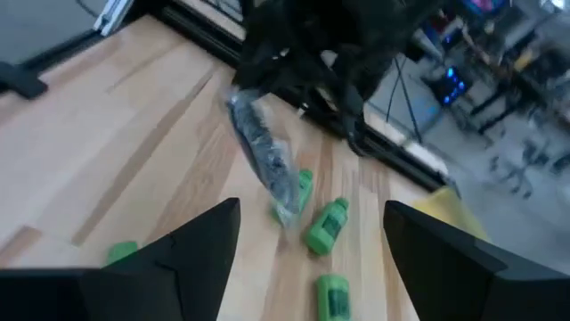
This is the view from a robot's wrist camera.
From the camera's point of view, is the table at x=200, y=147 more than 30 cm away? yes
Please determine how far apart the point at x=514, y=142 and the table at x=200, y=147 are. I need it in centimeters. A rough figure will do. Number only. 504
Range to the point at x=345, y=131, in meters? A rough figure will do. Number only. 0.57
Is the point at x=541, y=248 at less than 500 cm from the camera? yes
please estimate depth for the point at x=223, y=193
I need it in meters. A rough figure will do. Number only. 0.36
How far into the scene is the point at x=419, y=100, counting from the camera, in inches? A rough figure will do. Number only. 173
